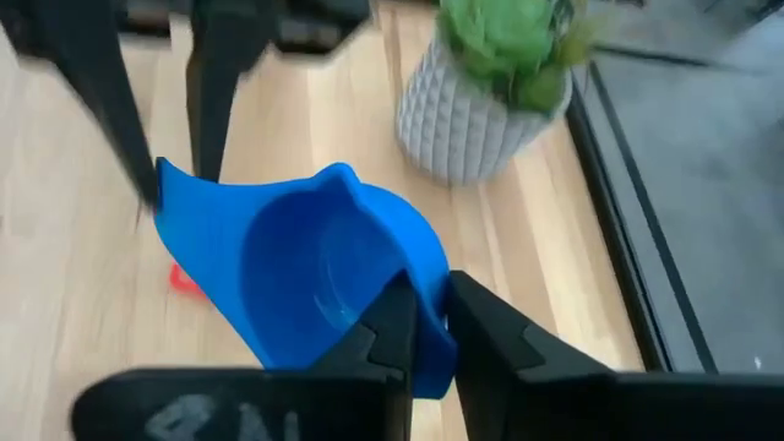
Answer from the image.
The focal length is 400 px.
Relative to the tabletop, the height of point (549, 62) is 148mm.
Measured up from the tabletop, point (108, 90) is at 214mm.
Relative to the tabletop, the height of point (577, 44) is 162mm.
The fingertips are 245mm off the tabletop.
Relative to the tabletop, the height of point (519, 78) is 137mm.
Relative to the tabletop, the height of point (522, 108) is 123mm.
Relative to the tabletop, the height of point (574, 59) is 154mm.
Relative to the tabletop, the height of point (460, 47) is 137mm.
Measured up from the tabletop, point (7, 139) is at 0mm.
